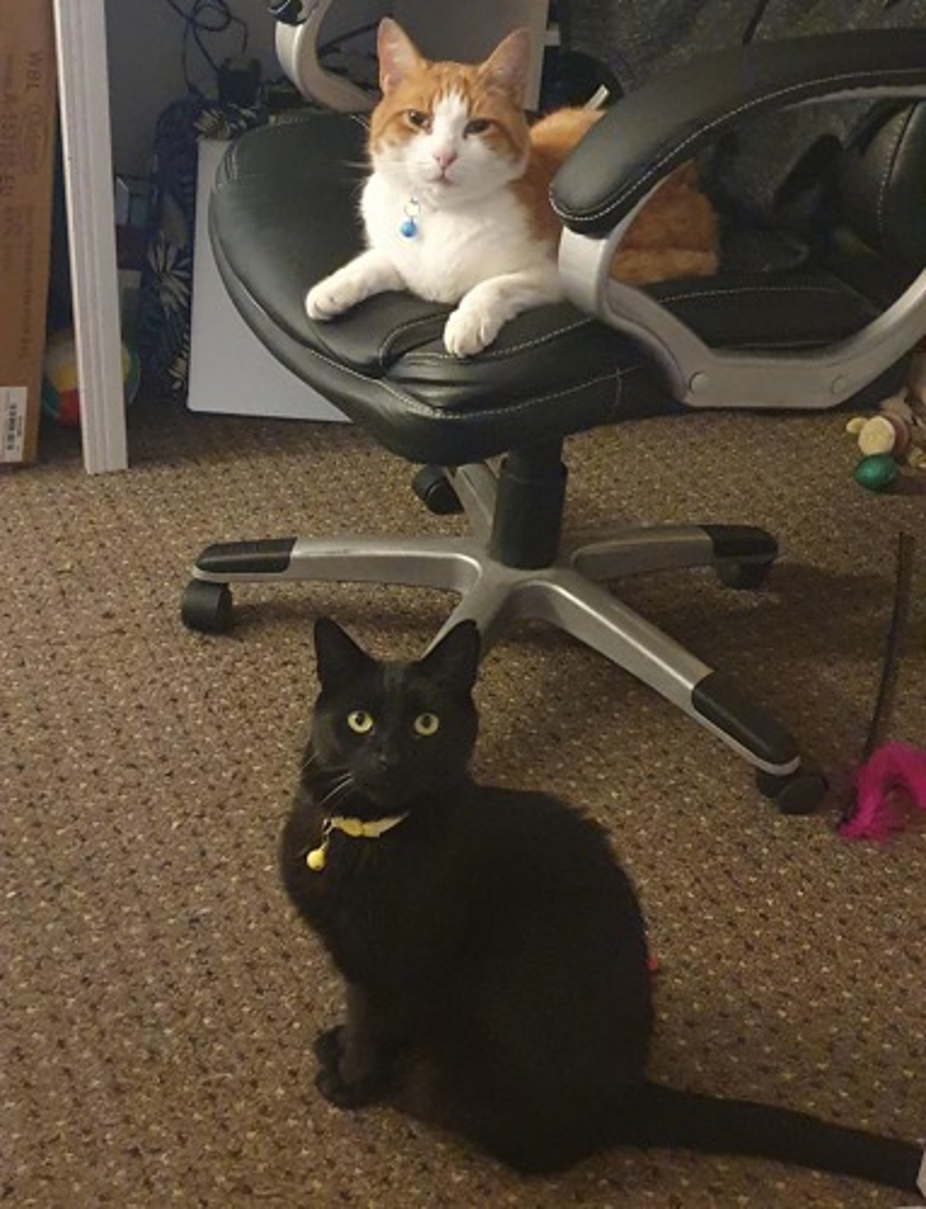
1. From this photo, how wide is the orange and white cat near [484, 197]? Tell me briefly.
About 0.3 metres, judging by the image.
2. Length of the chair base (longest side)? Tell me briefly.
Around 0.6 metres long.
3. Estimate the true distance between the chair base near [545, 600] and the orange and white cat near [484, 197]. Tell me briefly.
roughly 0.4 metres
